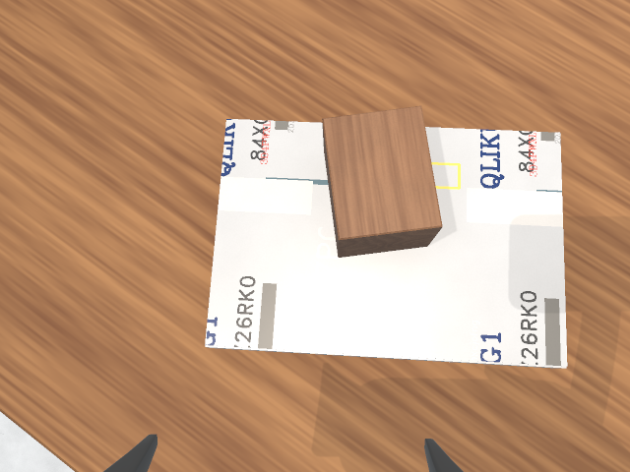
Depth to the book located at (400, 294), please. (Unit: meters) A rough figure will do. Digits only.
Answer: 0.32
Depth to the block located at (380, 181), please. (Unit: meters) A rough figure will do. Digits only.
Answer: 0.29
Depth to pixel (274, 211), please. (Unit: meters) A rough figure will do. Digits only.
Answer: 0.34
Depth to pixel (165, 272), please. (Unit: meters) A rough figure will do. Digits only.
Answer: 0.35
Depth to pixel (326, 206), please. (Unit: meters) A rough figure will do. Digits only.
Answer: 0.33
